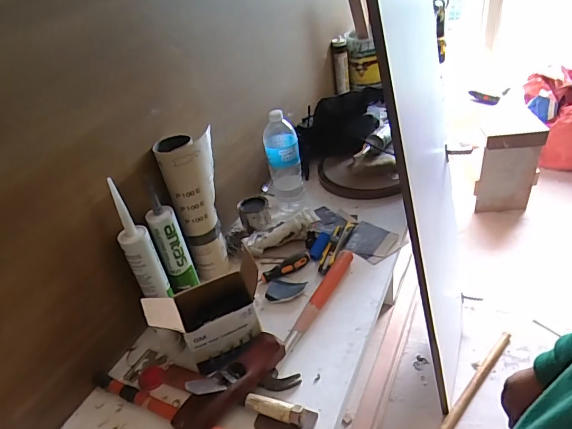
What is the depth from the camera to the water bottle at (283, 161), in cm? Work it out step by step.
Edge pixels: (275, 109), (289, 202)
Physical span across the view ≈ 22.7 cm
Apparent span = √((289 - 275)² + (202 - 109)²) = 94 px
Focal length ≈ 420 px
Depth = focal length × physical span / apparent span = 420 × 22.7 / 94 = 101.4 cm
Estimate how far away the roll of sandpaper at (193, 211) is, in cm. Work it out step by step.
Edge pixels: (179, 133), (217, 277)
Physical span across the view ≈ 29.9 cm
Apparent span = √((217 - 179)² + (277 - 133)²) = 149 px
Depth = focal length × physical span / apparent span = 420 × 29.9 / 149 = 84.3 cm
